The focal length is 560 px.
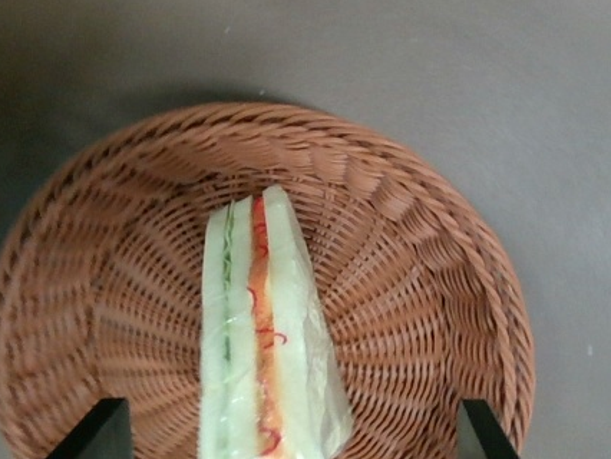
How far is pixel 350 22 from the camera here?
30.1 centimetres

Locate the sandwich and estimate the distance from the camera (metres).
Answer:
[261, 357], 0.245 metres

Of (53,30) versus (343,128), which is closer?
(343,128)

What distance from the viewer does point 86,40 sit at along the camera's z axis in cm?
31.7

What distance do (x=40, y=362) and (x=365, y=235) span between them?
198 mm

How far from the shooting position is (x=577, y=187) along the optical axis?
0.31m

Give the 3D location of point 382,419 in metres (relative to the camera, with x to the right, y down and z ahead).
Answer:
(0.047, 0.115, 0.333)

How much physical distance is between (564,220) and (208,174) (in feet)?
0.67

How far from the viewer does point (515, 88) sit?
11.79 inches

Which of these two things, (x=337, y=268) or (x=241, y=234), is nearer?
(x=241, y=234)

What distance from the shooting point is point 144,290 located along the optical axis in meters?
0.33

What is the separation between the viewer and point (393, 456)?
13.53 inches

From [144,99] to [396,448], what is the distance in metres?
0.26

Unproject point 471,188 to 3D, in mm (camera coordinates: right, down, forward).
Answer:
(95, -23, 314)

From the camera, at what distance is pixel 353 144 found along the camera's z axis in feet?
0.86

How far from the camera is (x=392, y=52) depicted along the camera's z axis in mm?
302

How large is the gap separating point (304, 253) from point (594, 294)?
17.7cm

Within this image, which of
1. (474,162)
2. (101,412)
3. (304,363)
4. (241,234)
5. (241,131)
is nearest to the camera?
(101,412)

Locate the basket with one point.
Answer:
(452,309)
